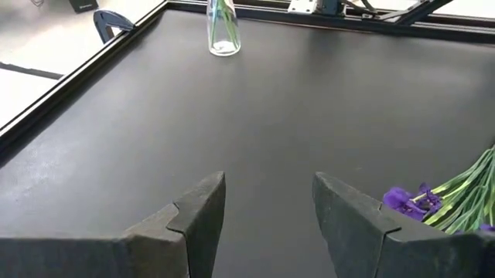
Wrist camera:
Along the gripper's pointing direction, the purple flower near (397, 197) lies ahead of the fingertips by 10 centimetres.
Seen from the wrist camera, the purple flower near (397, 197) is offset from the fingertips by 12 centimetres right.
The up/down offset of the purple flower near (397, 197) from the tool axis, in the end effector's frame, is 7 centimetres down.
